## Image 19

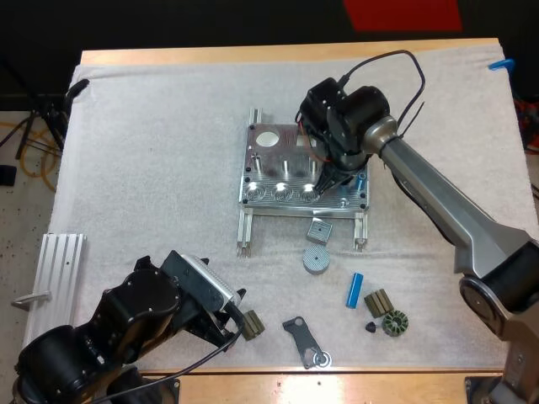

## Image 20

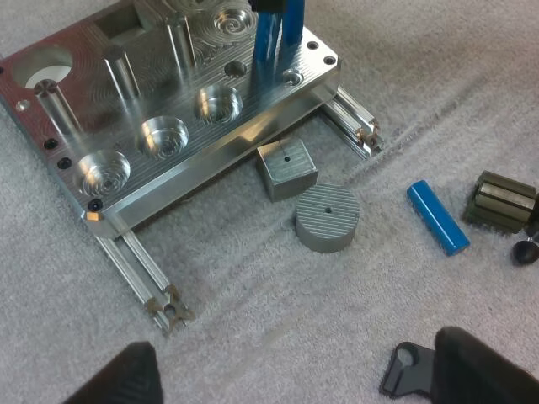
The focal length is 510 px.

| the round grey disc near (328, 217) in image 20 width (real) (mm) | 49 |
